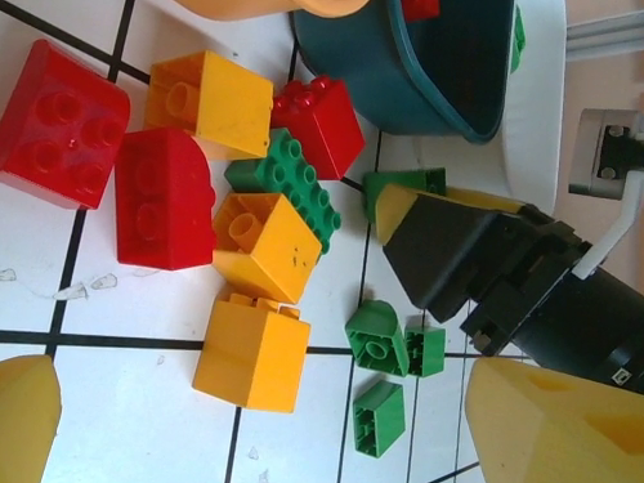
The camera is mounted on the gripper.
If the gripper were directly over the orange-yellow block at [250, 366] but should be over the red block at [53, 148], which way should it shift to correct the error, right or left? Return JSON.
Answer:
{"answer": "left"}
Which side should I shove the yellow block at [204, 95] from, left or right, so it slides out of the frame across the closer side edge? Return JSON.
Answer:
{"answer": "right"}
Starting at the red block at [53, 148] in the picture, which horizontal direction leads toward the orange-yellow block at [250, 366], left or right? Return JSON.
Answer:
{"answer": "right"}
